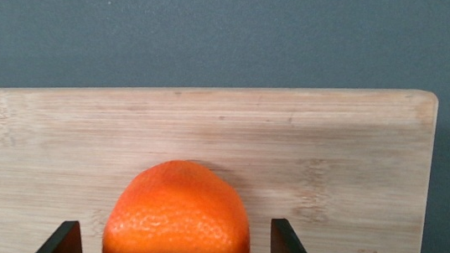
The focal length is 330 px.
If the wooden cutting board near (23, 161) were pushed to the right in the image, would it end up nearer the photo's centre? yes
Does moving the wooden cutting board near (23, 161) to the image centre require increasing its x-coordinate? yes
